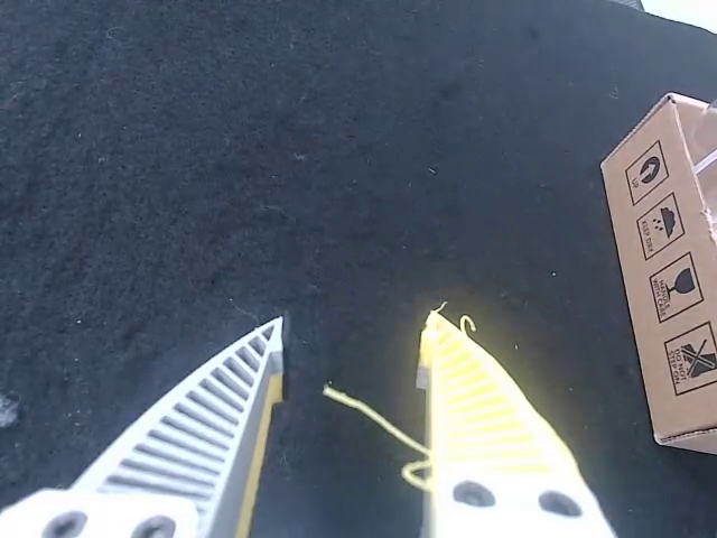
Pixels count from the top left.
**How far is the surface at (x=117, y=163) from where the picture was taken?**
Approximately 22.0cm.

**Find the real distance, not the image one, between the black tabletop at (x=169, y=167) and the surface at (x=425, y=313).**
Approximately 12.8cm.

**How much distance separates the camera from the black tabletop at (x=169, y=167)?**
Approximately 22.5cm.

